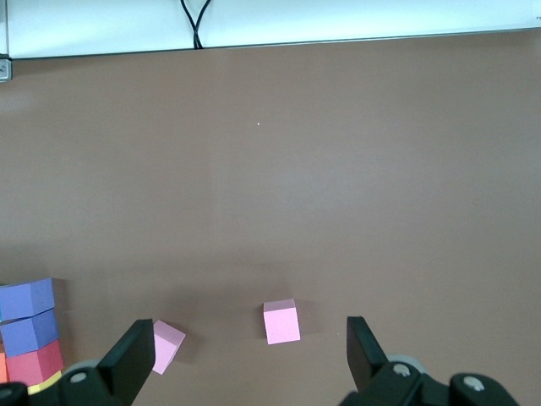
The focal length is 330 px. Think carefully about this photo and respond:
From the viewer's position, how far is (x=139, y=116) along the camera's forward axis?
26.43 inches

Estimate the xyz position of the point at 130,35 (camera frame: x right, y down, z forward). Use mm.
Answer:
(-295, -352, 674)

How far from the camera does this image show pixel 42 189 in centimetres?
67.0

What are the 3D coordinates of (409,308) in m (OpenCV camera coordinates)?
(0.275, 0.209, 0.654)

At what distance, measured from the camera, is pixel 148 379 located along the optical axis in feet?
2.157

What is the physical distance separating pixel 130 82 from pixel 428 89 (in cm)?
61.3

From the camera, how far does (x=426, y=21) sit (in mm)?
663

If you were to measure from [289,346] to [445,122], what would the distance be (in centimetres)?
55.4

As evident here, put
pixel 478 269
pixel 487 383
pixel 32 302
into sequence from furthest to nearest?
pixel 478 269
pixel 32 302
pixel 487 383

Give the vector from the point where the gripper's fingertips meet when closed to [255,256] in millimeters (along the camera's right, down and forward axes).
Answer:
(-23, 46, 496)

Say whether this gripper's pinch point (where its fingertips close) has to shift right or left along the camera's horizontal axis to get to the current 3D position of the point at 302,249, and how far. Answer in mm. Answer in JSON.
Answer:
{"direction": "right", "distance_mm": 70}

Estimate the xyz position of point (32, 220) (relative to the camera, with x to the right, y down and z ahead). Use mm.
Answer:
(-495, 33, 668)

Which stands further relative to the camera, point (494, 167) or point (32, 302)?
point (494, 167)

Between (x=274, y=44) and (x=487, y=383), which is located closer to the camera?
(x=487, y=383)

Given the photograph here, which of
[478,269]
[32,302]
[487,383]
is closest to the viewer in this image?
[487,383]

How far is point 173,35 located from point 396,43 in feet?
1.507

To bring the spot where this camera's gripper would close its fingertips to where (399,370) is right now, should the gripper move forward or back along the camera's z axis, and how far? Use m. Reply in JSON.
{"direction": "back", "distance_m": 0.060}

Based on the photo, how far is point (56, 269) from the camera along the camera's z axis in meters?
0.665

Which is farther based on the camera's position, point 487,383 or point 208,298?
point 208,298

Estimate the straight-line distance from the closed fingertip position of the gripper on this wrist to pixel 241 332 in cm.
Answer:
53.4

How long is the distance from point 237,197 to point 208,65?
28.0 cm

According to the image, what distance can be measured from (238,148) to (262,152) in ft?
0.161

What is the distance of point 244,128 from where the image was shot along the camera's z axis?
2.189 ft

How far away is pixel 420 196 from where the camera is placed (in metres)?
0.659

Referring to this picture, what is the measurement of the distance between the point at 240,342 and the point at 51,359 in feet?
1.212

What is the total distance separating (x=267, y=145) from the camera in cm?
66.6

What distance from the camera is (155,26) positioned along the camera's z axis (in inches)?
26.50
